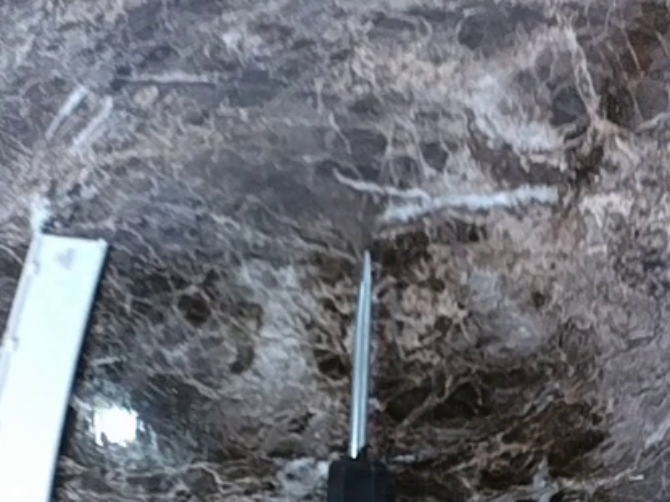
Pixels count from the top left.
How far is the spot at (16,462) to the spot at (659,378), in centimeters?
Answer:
17.8 centimeters.
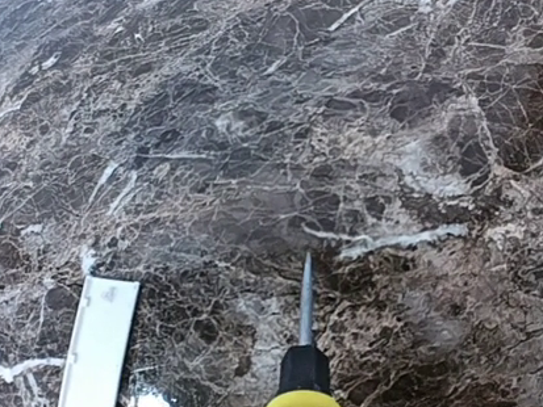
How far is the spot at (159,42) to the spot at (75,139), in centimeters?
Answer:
7.3 centimeters.
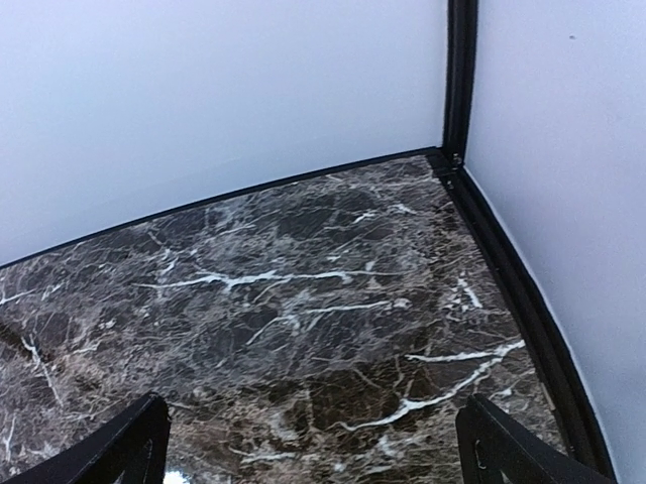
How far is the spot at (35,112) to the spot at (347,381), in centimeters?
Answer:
51.4 centimeters.
